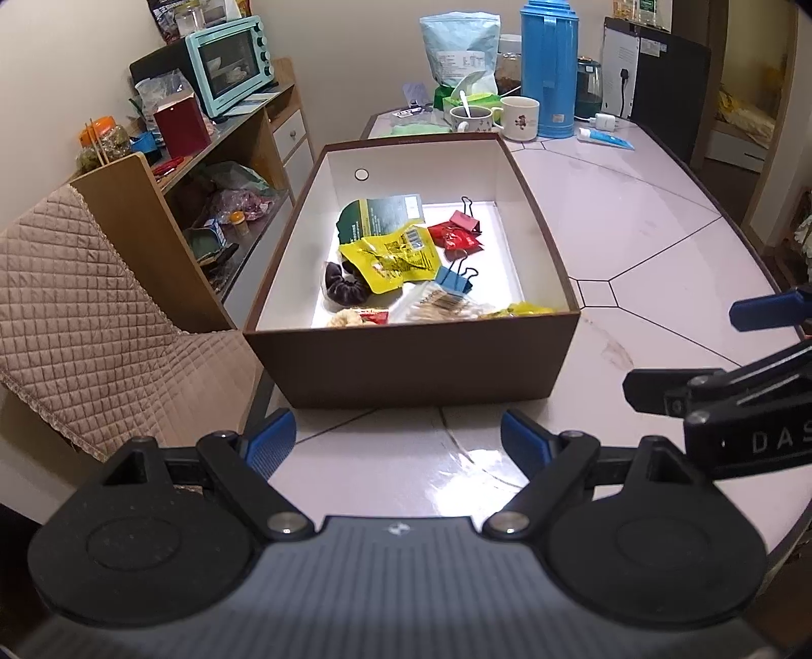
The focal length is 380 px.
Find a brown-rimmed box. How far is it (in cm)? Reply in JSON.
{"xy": [497, 360], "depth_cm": 27.7}
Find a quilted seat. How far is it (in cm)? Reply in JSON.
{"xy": [91, 355], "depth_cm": 60.7}
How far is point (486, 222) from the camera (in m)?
0.507
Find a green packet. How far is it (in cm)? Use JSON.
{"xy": [365, 218], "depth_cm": 46.3}
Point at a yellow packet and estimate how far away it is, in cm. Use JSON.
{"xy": [404, 255], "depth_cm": 43.2}
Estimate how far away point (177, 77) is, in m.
0.746
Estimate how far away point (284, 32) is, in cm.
105.9
